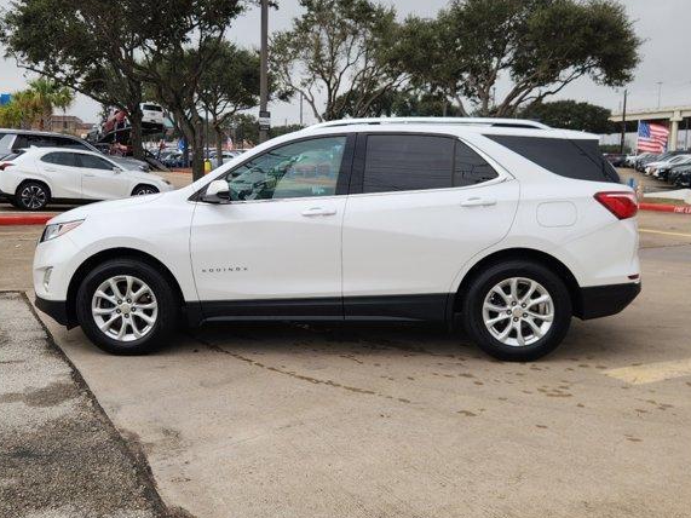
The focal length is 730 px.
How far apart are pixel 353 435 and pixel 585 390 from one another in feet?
5.64

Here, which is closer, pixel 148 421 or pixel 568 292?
pixel 148 421

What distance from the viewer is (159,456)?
364 centimetres

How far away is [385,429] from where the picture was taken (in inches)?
159

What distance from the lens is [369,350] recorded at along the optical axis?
5683mm

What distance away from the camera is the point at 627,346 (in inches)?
232

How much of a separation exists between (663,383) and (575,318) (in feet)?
6.07

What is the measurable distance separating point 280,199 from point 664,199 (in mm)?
22114

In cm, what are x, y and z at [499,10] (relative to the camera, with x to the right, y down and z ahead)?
(629, -1017, 2988)

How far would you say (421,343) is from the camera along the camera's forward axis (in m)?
5.92

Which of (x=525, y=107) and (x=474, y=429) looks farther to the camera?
(x=525, y=107)

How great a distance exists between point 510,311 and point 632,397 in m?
1.04

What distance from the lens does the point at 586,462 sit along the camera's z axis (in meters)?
3.63

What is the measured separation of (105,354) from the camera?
5.48m

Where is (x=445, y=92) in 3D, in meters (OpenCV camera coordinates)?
(4.96, -8.23, 36.10)

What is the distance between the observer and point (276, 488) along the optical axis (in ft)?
10.9

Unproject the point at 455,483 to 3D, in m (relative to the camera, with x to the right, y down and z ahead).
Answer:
(0.51, 1.04, 3.39)

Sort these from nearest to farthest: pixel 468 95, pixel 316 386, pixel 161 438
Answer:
pixel 161 438 < pixel 316 386 < pixel 468 95

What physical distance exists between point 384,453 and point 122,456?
1.30 m

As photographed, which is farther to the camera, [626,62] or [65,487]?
[626,62]

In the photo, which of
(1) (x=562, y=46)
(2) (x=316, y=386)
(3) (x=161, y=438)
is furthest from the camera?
(1) (x=562, y=46)

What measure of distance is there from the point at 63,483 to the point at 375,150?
3.20 metres

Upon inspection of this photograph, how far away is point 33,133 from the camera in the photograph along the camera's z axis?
18207 millimetres
